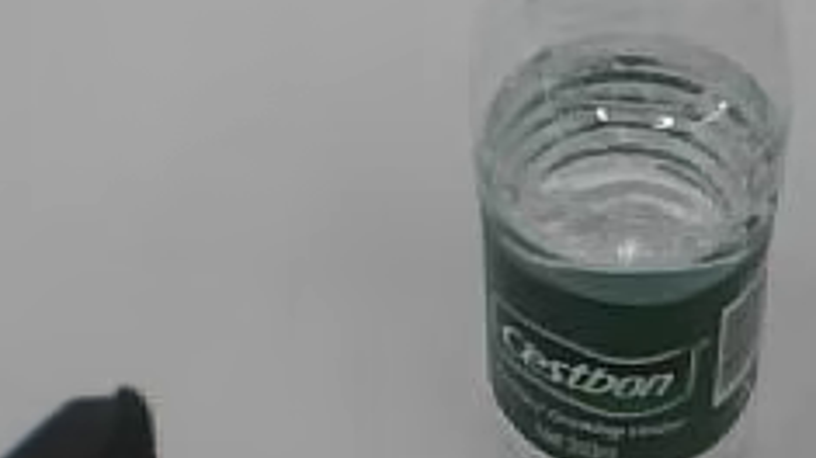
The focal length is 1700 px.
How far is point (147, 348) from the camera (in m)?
0.405
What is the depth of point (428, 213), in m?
0.436
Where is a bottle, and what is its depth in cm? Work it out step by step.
Position in the image: (633, 71)
Edge pixels: (477, 121), (786, 121)
Size in pixels = 786 − 477 = 309 px
Actual size ≈ 5.7 cm
Distance = focal length × actual size / size in pixels = 1700 × 5.7 / 309 = 31.4 cm
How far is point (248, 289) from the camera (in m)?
0.417
